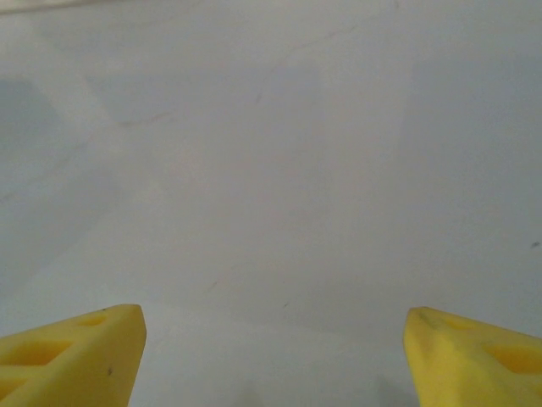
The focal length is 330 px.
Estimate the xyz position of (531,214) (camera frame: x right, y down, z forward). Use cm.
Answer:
(12.8, 0.6, 16.0)

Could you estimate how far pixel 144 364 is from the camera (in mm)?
151

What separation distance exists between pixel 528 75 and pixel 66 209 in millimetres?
318

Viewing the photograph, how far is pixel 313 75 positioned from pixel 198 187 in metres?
0.13

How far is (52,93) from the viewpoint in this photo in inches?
12.37

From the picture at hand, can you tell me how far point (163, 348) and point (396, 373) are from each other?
103mm

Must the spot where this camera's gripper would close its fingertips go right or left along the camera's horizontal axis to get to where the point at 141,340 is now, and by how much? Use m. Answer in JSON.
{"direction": "left", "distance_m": 0.037}

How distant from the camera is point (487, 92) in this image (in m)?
0.21

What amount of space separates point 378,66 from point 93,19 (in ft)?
1.18

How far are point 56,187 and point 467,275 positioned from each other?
25.8 cm

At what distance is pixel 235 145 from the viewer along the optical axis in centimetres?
22.6

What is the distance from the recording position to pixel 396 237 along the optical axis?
0.544 feet

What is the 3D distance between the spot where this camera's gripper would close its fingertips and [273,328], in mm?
61

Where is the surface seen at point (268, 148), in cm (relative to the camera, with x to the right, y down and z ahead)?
(0.0, -3.5, 21.8)

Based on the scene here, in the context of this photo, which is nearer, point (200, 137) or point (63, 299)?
point (63, 299)

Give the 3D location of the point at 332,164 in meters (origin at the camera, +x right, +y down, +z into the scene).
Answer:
(0.039, -0.023, 0.201)

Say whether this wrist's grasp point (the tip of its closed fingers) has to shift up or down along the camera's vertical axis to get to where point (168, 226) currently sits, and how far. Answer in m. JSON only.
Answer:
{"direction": "up", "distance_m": 0.020}

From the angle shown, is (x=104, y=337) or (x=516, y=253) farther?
(x=516, y=253)

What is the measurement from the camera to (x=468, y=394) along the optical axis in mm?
65

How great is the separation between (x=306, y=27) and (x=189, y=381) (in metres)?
0.29

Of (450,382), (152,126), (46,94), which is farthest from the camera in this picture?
(46,94)

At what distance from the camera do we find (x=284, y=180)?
0.20 meters

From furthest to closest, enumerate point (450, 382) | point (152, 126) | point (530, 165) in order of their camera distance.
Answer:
point (152, 126), point (530, 165), point (450, 382)

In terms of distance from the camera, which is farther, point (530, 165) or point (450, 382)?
point (530, 165)

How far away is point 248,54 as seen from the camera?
291 millimetres

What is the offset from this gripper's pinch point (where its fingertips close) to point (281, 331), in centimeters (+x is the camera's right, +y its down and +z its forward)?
(0.4, 2.4, 5.6)

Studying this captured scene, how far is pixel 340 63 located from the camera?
26.0 centimetres
